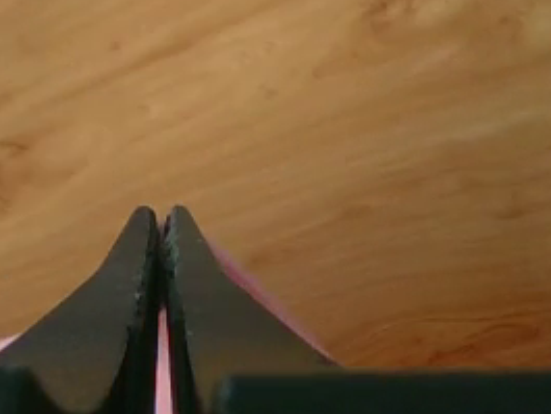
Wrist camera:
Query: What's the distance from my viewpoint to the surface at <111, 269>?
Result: 11.6 cm
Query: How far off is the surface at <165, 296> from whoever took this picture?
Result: 11.7 cm
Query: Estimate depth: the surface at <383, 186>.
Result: 42.6 cm
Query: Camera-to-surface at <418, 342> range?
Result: 41.2 cm
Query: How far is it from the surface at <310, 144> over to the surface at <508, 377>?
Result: 41.3 cm
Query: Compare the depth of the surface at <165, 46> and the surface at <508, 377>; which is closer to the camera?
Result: the surface at <508, 377>
